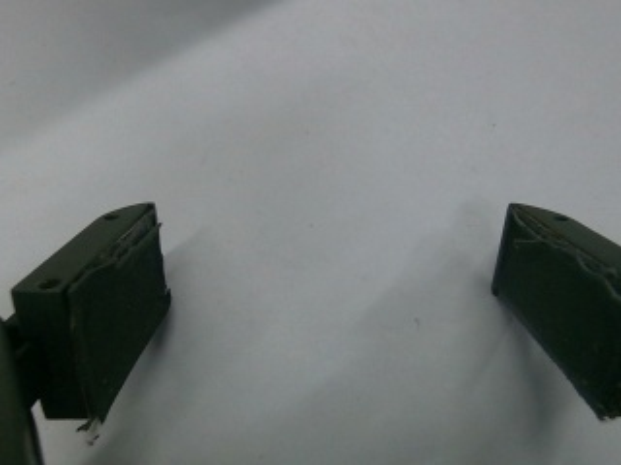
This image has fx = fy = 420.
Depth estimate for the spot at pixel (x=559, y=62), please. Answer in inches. 5.5 in from the camera.
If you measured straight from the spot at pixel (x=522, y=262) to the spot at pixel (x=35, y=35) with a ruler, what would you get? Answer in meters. My estimate is 0.160 m.
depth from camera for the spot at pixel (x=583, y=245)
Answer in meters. Roughly 0.072 m.
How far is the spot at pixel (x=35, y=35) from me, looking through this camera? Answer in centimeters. Close to 13.7 cm.
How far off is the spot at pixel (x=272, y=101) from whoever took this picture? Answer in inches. About 5.0 in.
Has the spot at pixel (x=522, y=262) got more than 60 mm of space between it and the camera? yes
